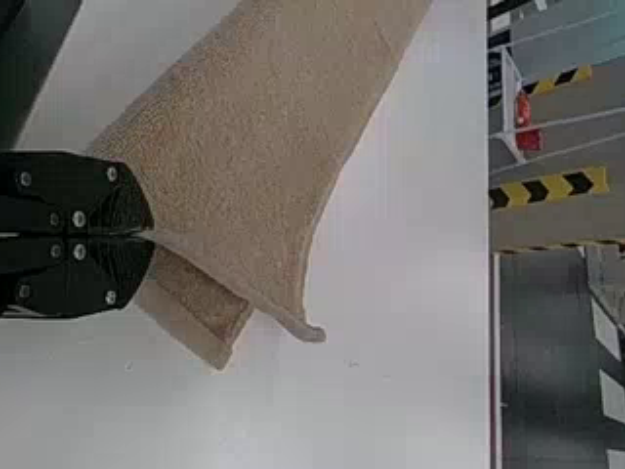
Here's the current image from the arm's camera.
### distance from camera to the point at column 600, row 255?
Roughly 626.4 centimetres from the viewpoint.

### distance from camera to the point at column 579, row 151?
Roughly 218.0 centimetres from the viewpoint.

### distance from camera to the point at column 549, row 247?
Roughly 283.5 centimetres from the viewpoint.

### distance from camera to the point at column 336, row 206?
Roughly 38.6 centimetres from the viewpoint.

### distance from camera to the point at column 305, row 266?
Roughly 33.8 centimetres from the viewpoint.

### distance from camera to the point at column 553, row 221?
Roughly 249.9 centimetres from the viewpoint.

